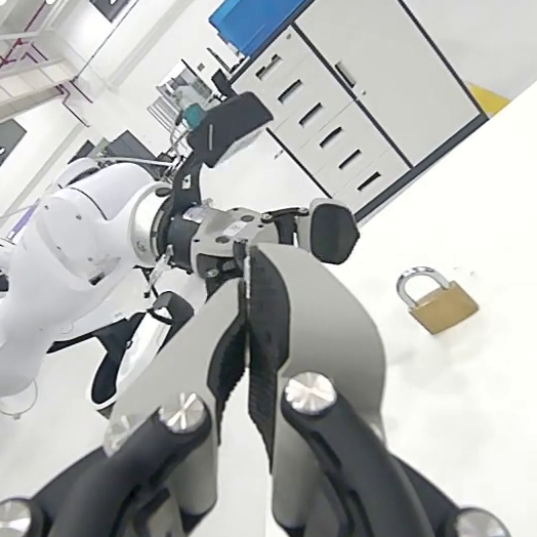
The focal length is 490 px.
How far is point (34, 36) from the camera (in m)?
6.266
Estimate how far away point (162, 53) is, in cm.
606.0
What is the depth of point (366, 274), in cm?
55.6
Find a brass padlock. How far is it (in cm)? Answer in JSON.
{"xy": [449, 303], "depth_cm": 38.6}
